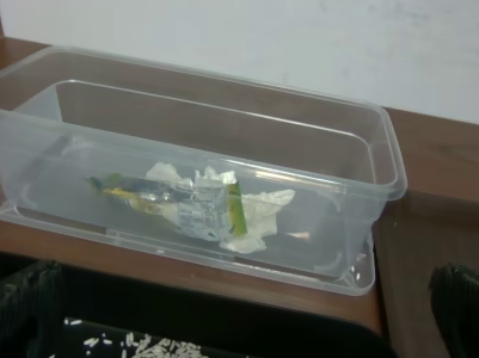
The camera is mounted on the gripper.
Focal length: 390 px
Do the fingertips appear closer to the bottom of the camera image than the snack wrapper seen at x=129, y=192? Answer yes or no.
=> Yes.
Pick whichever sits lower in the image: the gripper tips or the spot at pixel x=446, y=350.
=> The spot at pixel x=446, y=350.
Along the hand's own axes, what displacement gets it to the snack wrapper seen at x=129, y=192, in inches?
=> 3.5 inches left, 3.4 inches down, 6.9 inches forward.
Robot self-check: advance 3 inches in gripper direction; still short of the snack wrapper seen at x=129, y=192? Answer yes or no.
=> Yes.
